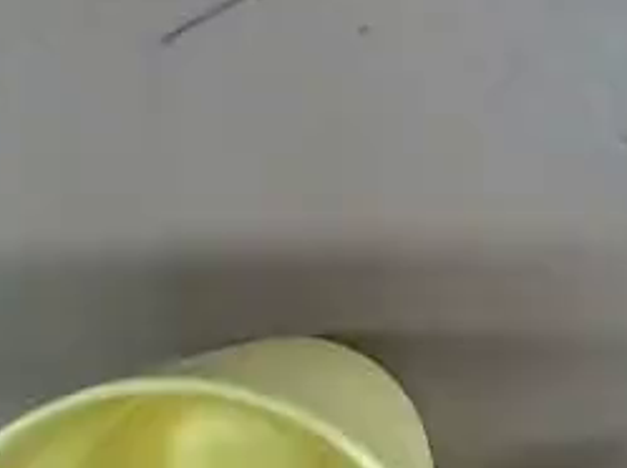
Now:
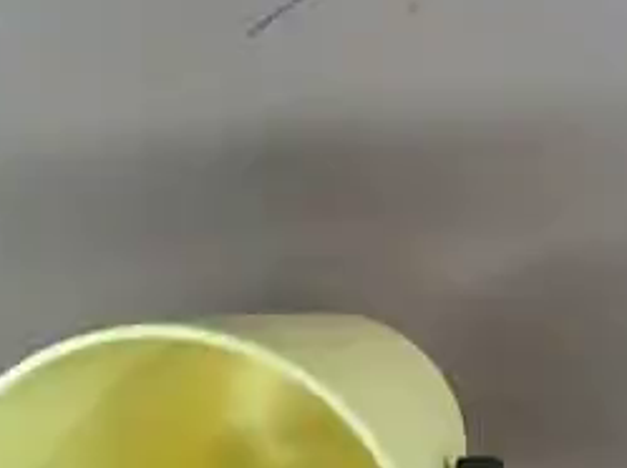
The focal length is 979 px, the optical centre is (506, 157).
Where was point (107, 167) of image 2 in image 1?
out of view
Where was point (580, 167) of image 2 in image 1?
[539, 232]
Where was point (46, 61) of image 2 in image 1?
out of view
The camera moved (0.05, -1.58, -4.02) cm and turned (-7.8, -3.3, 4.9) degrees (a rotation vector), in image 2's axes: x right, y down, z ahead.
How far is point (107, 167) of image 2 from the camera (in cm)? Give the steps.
Same point in image 1: out of view, so can't triangulate
Depth by eye ~ 25.6 cm
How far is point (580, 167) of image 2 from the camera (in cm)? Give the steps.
Same point in image 1: (539, 232)
Lens distortion: small
Without the rotation = (539, 232) rotated by (7.8, 3.3, -4.9) degrees = (596, 93)
Shift in y = 93 - 167 = -74 px
Pixels from centre = 93 - 157 = -64 px
Depth = (focal length * move down - pixels from centre * move ahead) / shift = (979 * (-1.58) - (-64) * (-4.02)) / (-74) = (-1546.82 - 257.28) / (-74) = -1804.1 / (-74) = 24.4 cm
